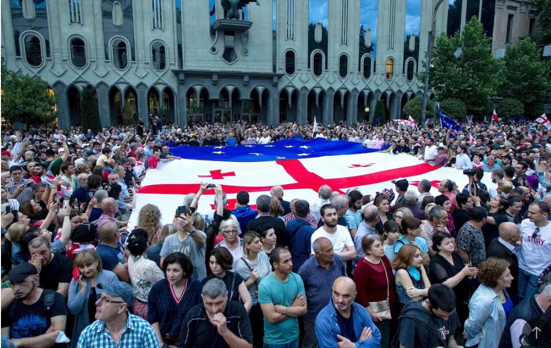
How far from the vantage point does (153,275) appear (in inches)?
141

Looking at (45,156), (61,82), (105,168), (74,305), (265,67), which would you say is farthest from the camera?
(265,67)

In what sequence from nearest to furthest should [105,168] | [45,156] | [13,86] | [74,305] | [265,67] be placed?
1. [74,305]
2. [105,168]
3. [45,156]
4. [13,86]
5. [265,67]

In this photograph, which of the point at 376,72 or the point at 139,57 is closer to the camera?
the point at 139,57

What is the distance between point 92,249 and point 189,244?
95 centimetres

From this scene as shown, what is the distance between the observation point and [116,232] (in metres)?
4.04

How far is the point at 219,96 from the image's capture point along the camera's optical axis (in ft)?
104

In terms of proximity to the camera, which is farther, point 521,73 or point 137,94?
point 521,73

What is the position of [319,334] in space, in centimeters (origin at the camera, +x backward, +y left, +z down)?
(-309, -36, 131)

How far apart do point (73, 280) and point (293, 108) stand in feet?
107

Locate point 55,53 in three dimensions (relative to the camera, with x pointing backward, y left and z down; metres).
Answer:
(-25.84, 15.06, -8.21)

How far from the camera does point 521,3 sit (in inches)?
1645

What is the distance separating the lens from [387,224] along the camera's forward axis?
14.0 feet

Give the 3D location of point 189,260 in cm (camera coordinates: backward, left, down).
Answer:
(-333, 76, 76)

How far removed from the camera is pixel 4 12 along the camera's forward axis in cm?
2444

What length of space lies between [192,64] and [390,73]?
751 inches

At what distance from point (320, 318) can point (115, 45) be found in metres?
29.1

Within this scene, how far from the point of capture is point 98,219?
5125mm

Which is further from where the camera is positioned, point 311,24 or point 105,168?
point 311,24

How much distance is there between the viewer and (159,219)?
469 centimetres

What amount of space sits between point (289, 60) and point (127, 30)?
13.1 m

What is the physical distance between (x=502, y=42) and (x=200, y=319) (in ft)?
160

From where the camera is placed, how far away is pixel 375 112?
34.1 meters
